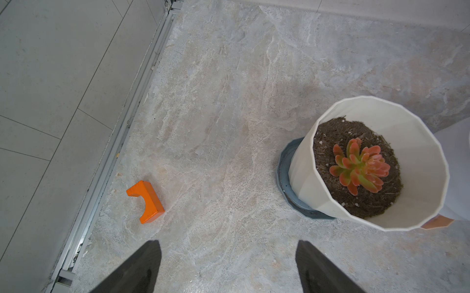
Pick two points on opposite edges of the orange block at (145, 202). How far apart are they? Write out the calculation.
Actual size ≈ 6.4 cm
Edge pixels: (135, 183), (154, 219)
Apparent size = √((154 − 135)² + (219 − 183)²) = 41 px
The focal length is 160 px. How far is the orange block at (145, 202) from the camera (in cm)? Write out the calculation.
Depth = focal length × actual size ÷ apparent size = 160 × 6.4 ÷ 41 = 25.0 cm
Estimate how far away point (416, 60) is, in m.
0.355
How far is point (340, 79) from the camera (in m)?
0.347
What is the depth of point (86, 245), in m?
0.276
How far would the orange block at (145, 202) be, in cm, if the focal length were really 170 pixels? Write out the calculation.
Depth = focal length × actual size ÷ apparent size = 170 × 6.4 ÷ 41 = 26.5 cm
